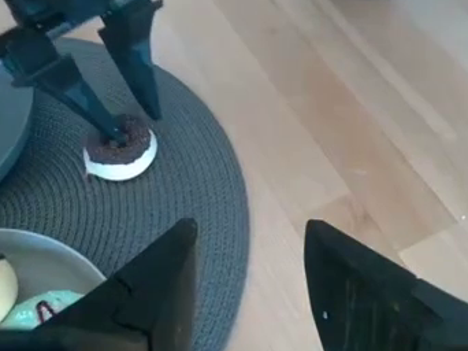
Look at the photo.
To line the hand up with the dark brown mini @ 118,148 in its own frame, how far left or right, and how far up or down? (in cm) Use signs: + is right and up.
(-7.7, -3.4)
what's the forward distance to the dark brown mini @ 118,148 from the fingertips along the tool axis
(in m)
0.196
